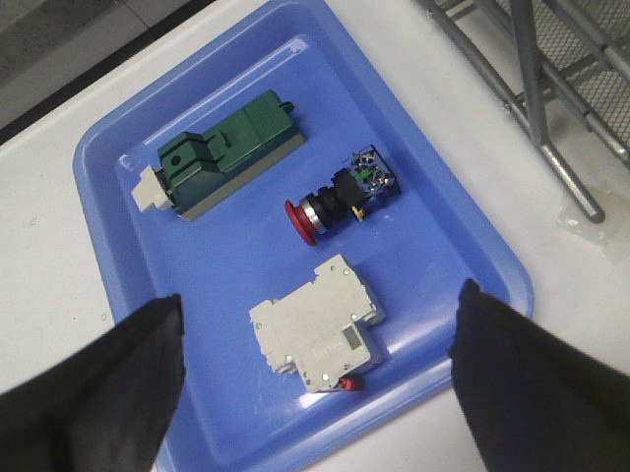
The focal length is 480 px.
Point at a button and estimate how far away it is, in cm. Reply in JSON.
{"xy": [344, 193], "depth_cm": 32.3}
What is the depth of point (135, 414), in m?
0.086
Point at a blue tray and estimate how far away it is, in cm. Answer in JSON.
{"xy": [472, 237], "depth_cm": 29.2}
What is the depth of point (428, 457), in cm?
28.8
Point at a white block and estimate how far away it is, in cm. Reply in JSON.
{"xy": [317, 323], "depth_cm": 29.7}
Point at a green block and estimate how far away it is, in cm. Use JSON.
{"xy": [224, 149], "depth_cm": 37.5}
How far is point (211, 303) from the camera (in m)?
0.370
